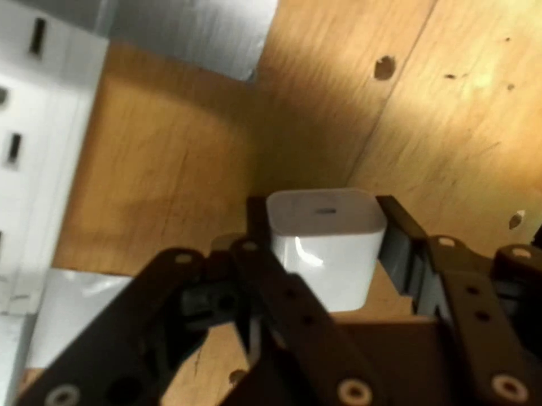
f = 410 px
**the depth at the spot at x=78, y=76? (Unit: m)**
0.103 metres.

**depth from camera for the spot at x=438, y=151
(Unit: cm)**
19.6 centimetres.

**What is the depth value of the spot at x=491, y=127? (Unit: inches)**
8.0 inches.

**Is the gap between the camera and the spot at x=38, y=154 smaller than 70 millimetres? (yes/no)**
No.

